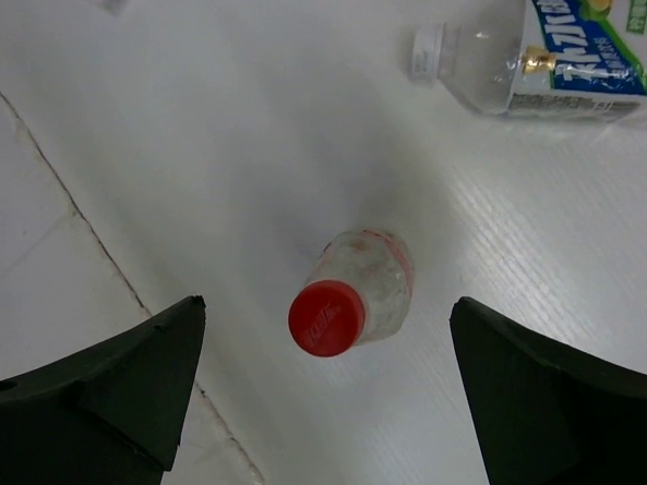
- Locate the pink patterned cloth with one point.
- no pink patterned cloth in view
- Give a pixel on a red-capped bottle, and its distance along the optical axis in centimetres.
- column 355, row 294, 17.4 cm
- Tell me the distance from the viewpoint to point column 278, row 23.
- 32.2 cm
